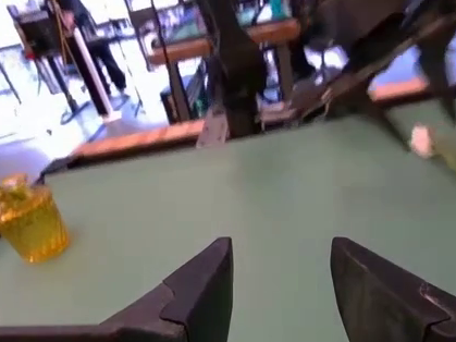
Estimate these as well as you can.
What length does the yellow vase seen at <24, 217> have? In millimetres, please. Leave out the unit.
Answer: 101
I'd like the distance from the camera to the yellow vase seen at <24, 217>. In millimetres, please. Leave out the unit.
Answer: 403
